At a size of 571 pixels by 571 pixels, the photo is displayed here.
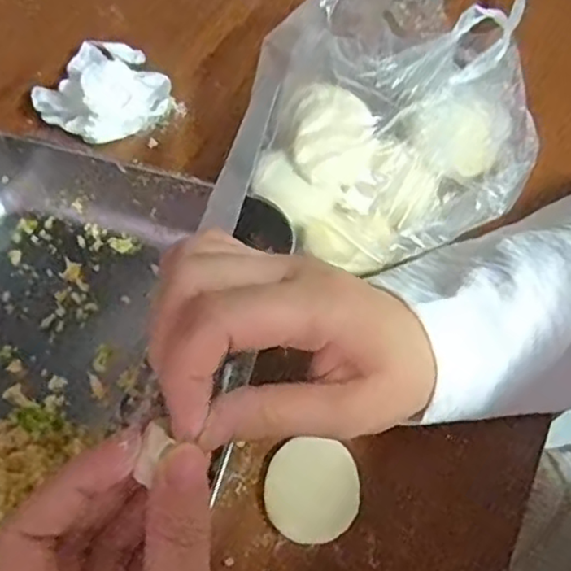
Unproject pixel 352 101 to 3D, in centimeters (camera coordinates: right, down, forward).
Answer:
(3.9, -10.6, 37.1)

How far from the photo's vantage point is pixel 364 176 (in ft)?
1.159

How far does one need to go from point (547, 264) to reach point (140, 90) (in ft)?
0.892

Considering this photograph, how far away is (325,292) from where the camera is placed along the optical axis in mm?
225

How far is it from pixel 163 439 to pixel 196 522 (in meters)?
0.030

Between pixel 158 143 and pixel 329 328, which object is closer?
pixel 329 328

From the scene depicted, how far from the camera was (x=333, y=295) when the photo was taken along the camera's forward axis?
0.741 ft

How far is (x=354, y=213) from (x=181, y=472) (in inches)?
7.42

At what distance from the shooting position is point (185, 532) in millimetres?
197

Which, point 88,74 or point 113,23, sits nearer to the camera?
point 88,74

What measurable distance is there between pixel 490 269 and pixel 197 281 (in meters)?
0.146

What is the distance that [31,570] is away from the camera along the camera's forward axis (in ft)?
0.638

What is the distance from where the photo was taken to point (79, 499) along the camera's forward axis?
206 mm

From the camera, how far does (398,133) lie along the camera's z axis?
1.185 feet

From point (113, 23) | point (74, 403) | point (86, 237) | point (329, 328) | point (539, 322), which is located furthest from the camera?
point (113, 23)

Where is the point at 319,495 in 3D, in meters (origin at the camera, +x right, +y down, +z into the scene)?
(0.016, 0.099, 0.305)

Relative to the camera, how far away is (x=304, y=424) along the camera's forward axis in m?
0.235

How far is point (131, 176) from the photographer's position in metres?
0.352

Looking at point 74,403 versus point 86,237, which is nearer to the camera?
point 74,403

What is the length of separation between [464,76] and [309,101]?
0.095 metres

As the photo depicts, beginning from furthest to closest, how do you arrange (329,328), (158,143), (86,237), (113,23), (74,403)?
(113,23) > (158,143) > (86,237) > (74,403) > (329,328)

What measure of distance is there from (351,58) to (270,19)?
10.4 cm

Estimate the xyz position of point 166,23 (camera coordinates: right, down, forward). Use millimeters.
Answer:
(-87, -191, 475)
